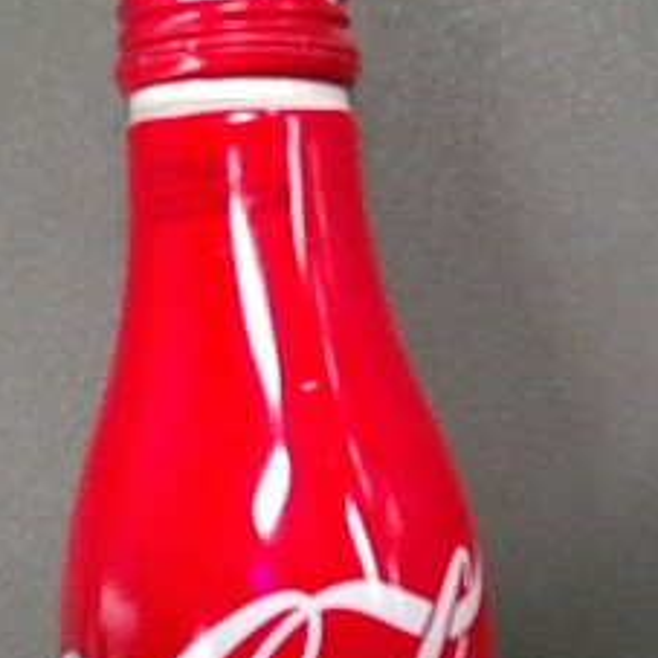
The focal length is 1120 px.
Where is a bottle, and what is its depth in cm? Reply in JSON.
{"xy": [276, 650], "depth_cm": 10.3}
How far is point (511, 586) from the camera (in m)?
0.161
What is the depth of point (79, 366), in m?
0.163
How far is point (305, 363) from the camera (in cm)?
11.0
